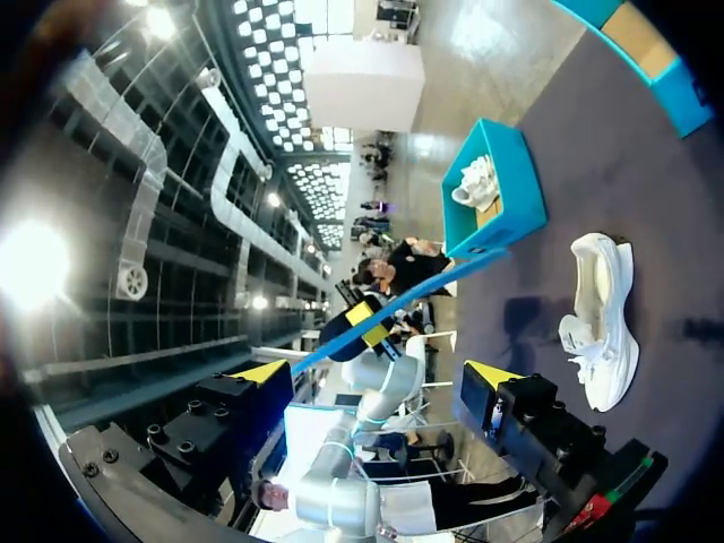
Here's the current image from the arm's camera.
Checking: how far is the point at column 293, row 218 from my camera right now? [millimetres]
7468 millimetres
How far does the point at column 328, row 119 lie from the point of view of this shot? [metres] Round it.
5.33 metres
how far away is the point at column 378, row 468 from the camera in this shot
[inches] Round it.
92 inches
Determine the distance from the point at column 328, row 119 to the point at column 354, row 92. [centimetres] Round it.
123 centimetres
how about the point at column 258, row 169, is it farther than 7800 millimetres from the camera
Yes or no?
no
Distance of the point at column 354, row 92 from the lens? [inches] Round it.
173 inches
